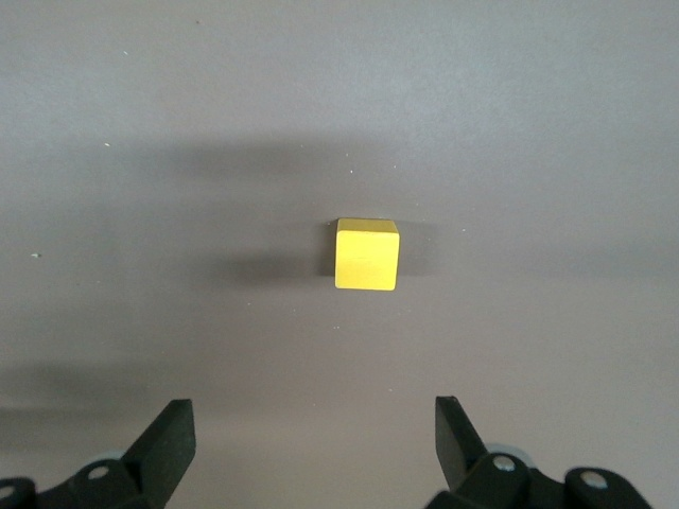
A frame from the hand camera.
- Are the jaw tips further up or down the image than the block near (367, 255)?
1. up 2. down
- 2. down
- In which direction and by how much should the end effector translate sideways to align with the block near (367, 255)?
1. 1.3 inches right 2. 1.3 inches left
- 1. 1.3 inches right
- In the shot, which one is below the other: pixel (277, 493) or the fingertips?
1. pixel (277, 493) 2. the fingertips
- 1. pixel (277, 493)
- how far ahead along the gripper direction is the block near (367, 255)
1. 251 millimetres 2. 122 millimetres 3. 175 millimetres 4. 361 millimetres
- 3. 175 millimetres
